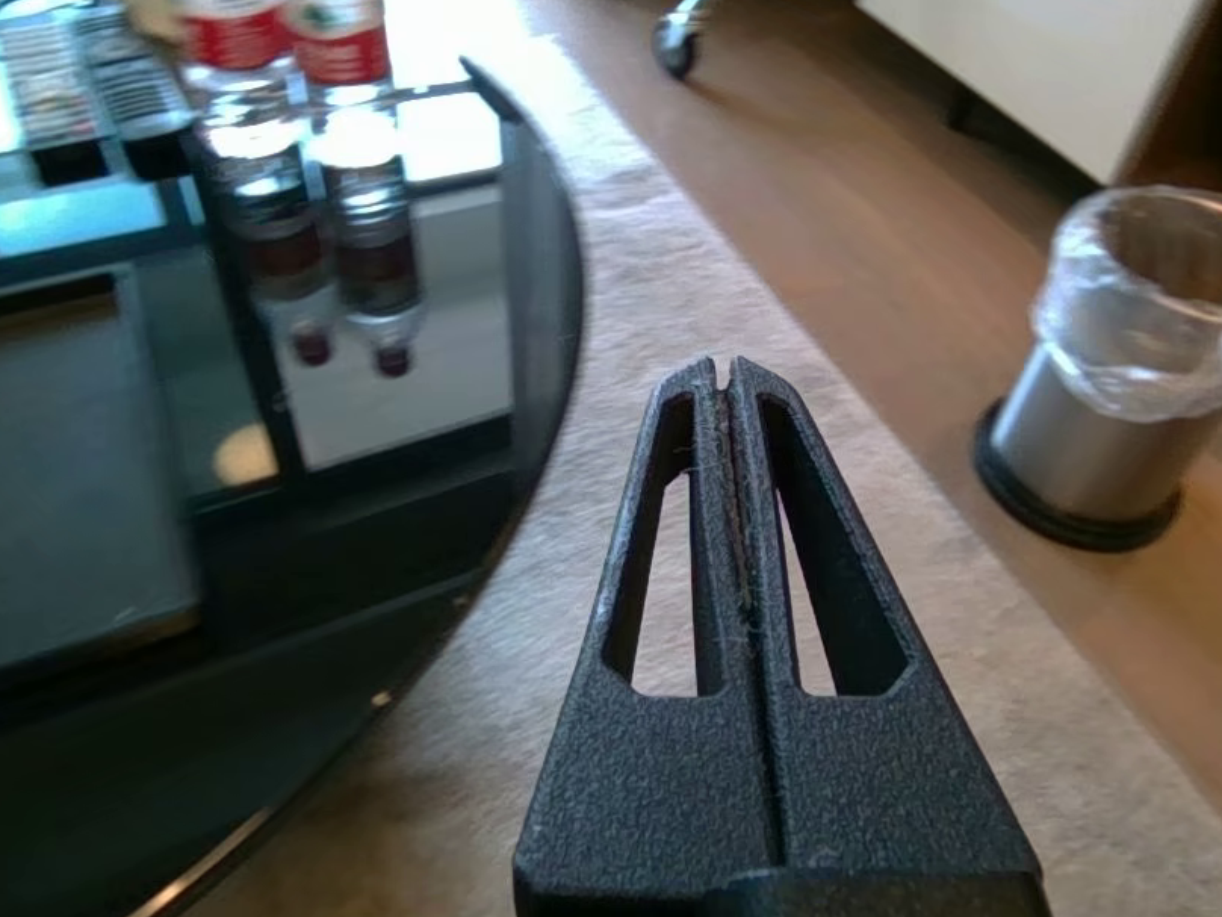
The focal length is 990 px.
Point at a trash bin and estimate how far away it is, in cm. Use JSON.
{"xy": [1097, 403], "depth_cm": 85.6}
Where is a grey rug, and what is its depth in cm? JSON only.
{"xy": [377, 875], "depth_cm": 76.6}
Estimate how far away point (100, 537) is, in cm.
35.9
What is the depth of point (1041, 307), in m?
0.929
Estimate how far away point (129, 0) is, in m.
0.678
